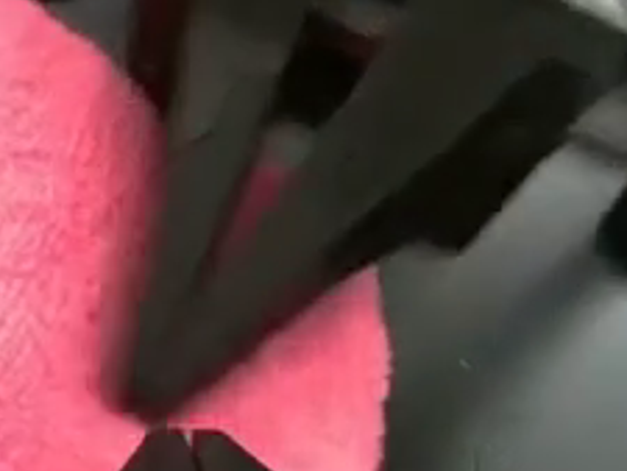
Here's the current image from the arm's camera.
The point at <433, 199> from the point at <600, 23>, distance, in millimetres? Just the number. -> 30
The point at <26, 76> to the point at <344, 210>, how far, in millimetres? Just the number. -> 50
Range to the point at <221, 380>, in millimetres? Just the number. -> 111
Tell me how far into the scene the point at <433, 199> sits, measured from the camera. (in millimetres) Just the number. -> 121
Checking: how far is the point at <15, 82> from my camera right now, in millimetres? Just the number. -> 125
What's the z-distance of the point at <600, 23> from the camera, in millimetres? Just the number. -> 126
